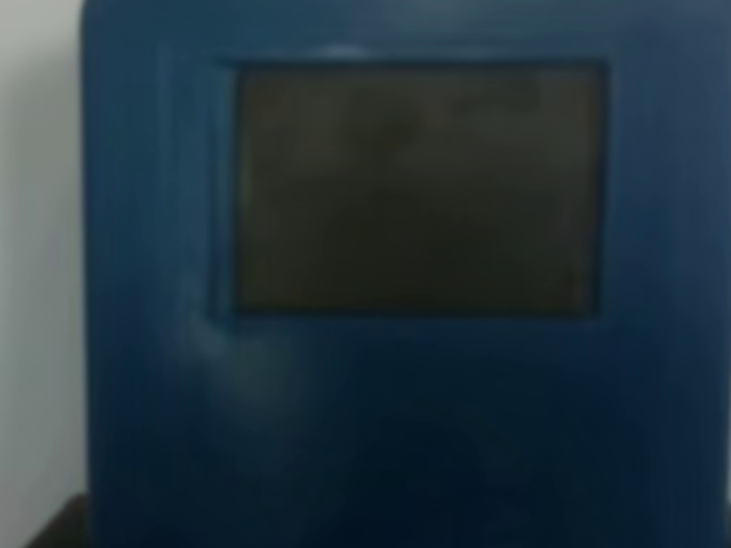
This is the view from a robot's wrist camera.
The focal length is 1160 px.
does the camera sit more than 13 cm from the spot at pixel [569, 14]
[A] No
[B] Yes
A
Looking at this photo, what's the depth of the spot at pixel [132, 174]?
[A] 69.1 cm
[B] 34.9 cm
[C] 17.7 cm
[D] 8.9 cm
D
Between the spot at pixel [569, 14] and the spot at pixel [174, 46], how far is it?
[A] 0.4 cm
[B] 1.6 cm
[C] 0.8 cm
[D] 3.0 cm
D
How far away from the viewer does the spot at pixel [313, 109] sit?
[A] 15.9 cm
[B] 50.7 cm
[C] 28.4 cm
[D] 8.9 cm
D
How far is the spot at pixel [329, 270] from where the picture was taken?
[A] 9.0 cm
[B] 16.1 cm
A
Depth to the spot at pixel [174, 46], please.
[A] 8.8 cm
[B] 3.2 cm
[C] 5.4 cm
A
